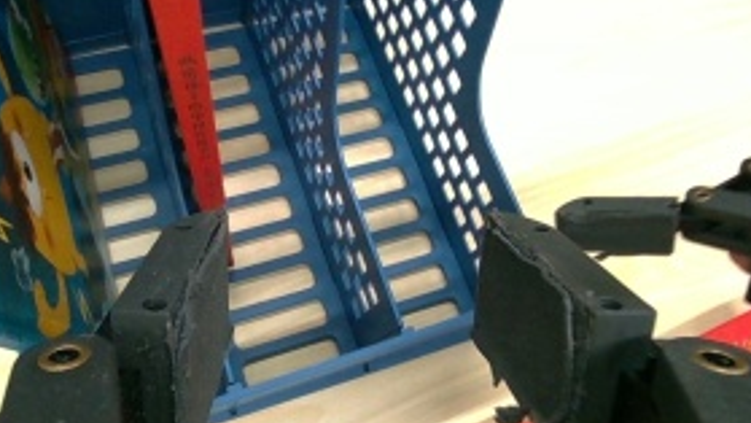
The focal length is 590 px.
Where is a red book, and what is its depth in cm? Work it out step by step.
Pixel: (187, 76)
Edge pixels: (162, 60), (203, 50)
Size in pixels = √((203 − 162)² + (60 − 50)²) = 42 px
True size ≈ 1.1 cm
Distance from the camera = focal length × true size / size in pixels = 590 × 1.1 / 42 = 15.5 cm
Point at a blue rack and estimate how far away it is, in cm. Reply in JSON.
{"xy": [337, 39], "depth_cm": 25.8}
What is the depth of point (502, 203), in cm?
31.3
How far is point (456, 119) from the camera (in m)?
0.336
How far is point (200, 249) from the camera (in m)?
0.091
